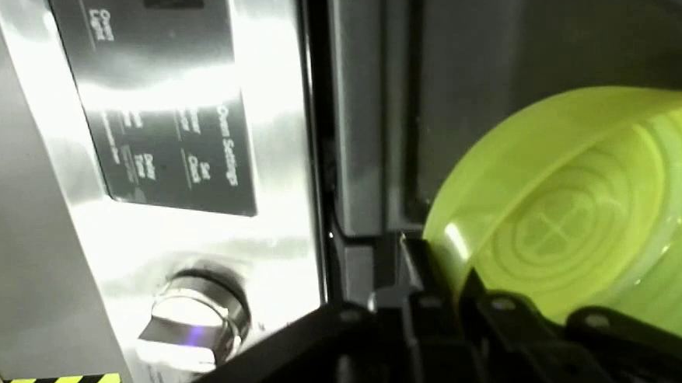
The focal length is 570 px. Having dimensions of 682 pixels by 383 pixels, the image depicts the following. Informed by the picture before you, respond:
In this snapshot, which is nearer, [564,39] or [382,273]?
[564,39]

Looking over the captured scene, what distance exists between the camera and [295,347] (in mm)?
106

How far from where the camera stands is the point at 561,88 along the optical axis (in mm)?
216

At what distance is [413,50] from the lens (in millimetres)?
210

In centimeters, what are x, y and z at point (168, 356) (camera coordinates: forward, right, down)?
(27.0, -8.3, 8.0)

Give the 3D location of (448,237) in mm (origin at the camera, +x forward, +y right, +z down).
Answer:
(156, 29, 13)

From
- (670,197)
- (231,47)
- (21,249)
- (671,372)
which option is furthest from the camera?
(21,249)

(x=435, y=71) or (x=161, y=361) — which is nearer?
(x=435, y=71)

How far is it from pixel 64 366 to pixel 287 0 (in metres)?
1.706

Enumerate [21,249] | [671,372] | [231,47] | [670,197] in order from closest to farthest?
[671,372]
[670,197]
[231,47]
[21,249]

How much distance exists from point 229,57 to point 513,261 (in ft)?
0.458

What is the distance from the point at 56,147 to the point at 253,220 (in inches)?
3.86

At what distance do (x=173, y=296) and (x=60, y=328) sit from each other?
58.39 inches

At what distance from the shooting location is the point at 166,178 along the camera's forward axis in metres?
0.274

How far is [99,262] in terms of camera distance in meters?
0.300

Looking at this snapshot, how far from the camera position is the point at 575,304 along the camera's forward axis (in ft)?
0.706

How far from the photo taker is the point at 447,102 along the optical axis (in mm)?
220

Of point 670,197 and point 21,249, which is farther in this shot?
point 21,249

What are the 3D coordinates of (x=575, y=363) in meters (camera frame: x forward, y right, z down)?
(0.099, 0.041, 0.030)

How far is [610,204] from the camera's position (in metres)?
0.206

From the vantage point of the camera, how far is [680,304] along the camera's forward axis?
204 millimetres

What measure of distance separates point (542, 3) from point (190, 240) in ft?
0.636
